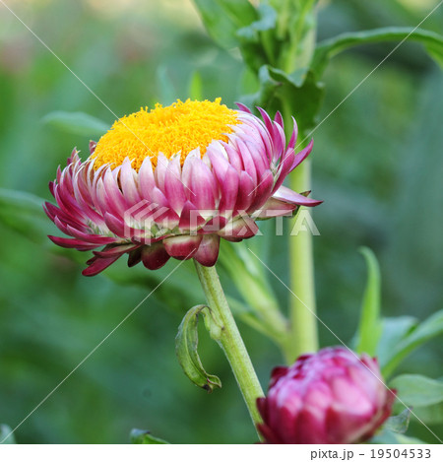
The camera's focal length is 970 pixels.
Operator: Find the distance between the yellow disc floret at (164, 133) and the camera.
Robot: Around 6.2 inches.
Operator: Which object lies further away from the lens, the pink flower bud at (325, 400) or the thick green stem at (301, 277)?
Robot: The thick green stem.
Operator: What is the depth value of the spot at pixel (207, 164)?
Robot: Around 6.1 inches.
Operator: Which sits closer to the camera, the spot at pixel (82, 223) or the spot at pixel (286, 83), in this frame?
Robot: The spot at pixel (82, 223).
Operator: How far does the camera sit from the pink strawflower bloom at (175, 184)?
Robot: Around 6.0 inches.
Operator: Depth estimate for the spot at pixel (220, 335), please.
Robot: Around 6.3 inches.
